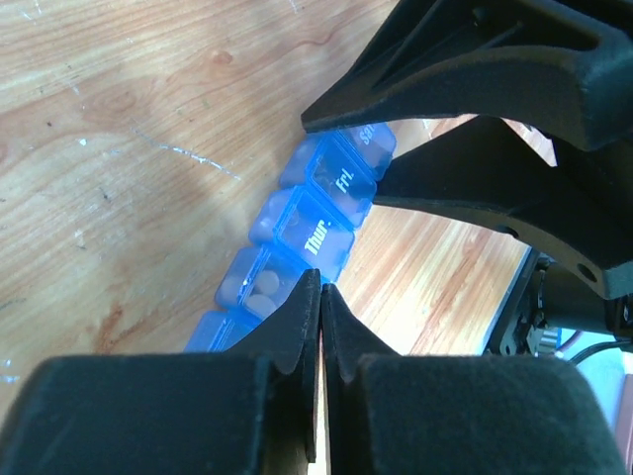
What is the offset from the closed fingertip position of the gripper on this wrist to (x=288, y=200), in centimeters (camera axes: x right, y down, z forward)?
(-1.3, -3.4, 0.2)

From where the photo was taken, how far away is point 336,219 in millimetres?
166

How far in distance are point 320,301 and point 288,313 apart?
0.070ft

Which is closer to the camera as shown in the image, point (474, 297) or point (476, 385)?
point (476, 385)

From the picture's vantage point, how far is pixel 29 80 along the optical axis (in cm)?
11.2

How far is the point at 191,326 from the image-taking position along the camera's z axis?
0.478 feet

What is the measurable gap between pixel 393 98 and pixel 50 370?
0.12m

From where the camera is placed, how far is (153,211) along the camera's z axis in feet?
0.45

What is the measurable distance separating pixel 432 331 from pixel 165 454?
0.25m

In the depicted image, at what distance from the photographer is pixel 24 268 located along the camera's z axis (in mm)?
111

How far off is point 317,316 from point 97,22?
11.8 cm

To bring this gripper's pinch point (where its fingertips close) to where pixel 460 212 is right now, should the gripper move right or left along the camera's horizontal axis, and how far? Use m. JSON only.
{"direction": "right", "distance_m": 0.058}

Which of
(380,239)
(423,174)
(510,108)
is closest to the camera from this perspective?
(510,108)

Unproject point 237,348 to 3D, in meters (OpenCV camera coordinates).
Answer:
(-0.018, 0.023, 0.084)

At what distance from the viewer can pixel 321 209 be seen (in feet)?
0.53

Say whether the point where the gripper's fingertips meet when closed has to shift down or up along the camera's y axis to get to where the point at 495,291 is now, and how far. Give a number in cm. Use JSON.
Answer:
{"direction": "down", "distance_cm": 2.4}

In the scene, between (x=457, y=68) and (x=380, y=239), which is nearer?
(x=457, y=68)

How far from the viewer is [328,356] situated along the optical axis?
0.08m

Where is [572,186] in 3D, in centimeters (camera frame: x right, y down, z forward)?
(8.8, -1.9, 13.5)

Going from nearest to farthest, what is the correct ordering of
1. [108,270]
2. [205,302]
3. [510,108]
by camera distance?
[510,108] → [108,270] → [205,302]

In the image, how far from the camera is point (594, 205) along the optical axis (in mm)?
127

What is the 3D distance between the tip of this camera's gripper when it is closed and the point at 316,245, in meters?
0.02

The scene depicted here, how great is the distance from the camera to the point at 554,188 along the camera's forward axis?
13.7 cm

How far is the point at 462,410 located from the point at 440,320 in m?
0.25

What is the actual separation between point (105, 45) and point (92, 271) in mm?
74

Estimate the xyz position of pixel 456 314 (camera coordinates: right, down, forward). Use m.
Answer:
(0.098, 0.054, 0.283)
